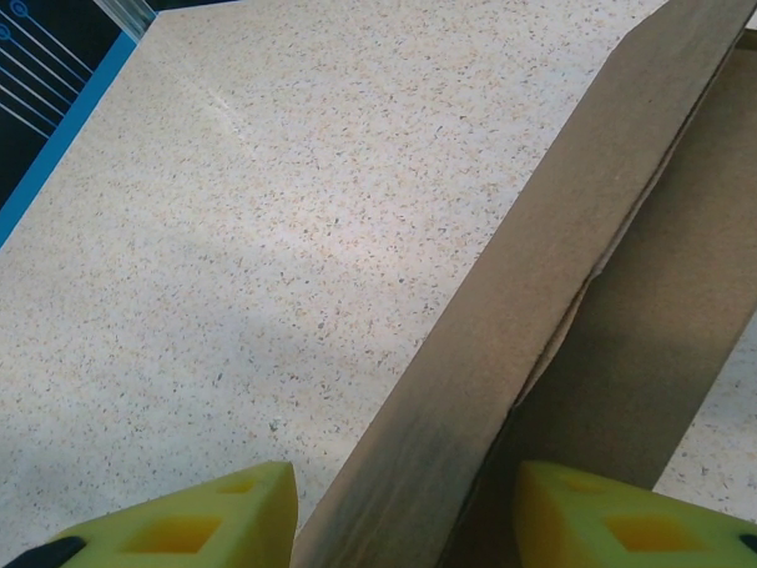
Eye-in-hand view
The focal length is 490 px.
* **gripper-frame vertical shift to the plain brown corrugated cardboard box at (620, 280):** 33 millimetres up
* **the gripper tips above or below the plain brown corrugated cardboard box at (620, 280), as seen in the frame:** Below
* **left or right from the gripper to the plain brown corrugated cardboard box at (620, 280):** Right
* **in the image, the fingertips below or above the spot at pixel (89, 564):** Above
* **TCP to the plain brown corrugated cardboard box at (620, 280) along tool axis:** 23 millimetres
